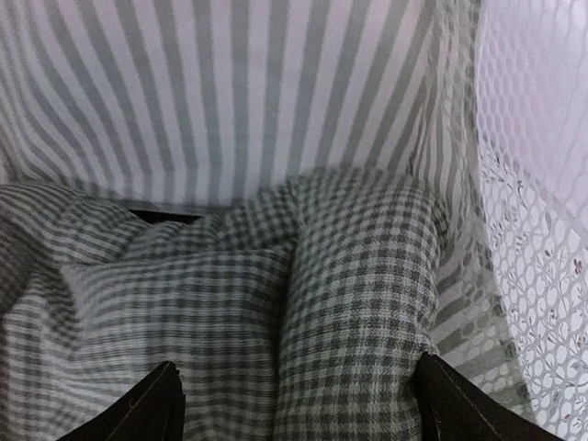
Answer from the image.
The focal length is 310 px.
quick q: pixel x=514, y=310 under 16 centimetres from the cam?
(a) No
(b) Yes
a
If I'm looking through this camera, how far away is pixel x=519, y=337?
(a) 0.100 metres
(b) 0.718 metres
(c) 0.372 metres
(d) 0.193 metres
d
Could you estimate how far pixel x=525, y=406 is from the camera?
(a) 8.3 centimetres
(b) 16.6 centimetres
b
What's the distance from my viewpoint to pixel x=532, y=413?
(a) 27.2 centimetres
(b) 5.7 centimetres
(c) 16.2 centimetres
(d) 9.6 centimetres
c
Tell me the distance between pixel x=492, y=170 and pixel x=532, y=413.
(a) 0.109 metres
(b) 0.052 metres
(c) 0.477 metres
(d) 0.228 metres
d
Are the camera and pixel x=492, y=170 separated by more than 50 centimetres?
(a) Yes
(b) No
b
